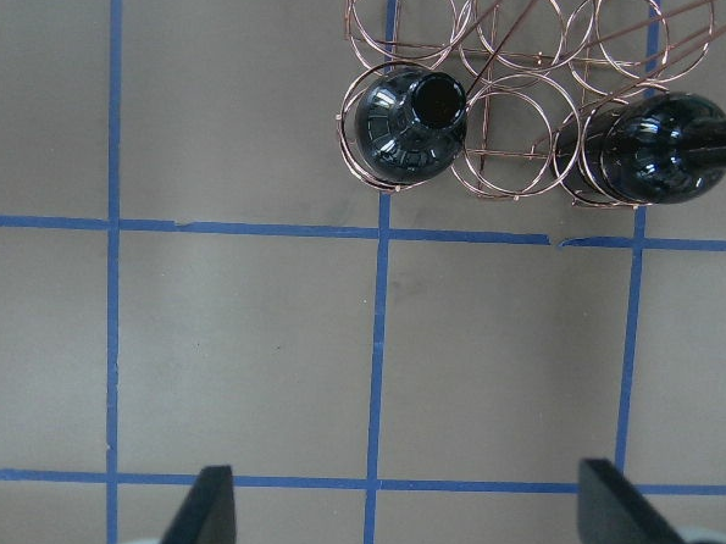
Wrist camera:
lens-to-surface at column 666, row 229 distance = 522 millimetres.
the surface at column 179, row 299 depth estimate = 518 millimetres.
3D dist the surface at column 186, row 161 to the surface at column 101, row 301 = 150 millimetres.
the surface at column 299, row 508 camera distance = 542 millimetres.
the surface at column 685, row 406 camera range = 541 millimetres.
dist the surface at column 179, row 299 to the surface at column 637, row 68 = 466 millimetres.
